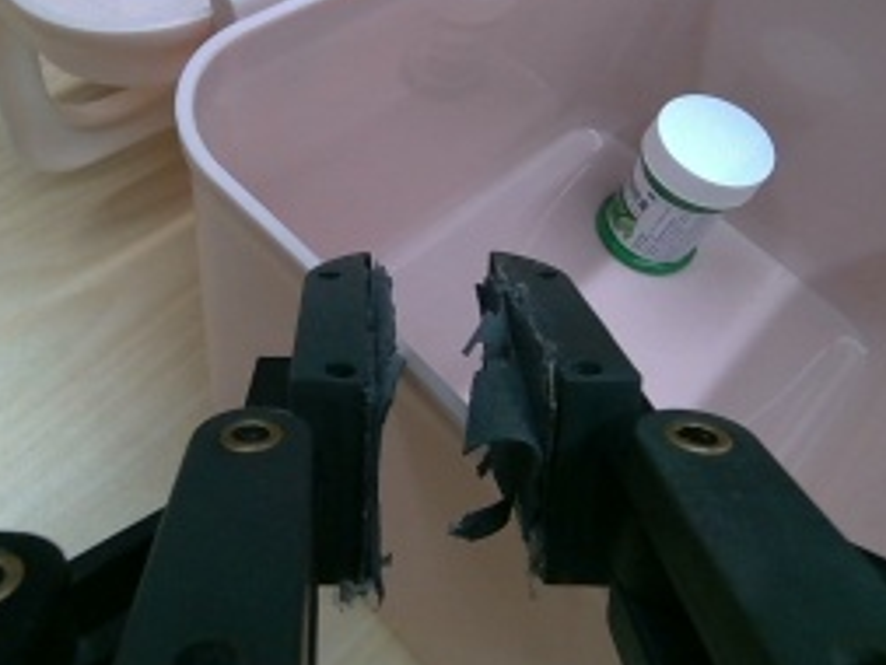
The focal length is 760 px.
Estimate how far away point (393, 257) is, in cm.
27.0
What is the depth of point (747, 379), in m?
0.267
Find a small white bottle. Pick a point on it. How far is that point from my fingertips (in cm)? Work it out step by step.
Where the fingertips would meet: at (432, 333), depth ≈ 11.4 cm
Small white bottle: at (705, 166), depth ≈ 24.0 cm
Forward = object depth - fingertip depth = 24.0 - 11.4 = 12.6 cm
Right of the fingertips ≈ 9.8 cm
Down from the fingertips ≈ -4.5 cm
Distance = sqrt(forward^2 + right^2 + down^2) = sqrt(12.6^2 + 9.8^2 + (-4.5)^2) = 16.6 cm
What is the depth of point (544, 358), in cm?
8.1
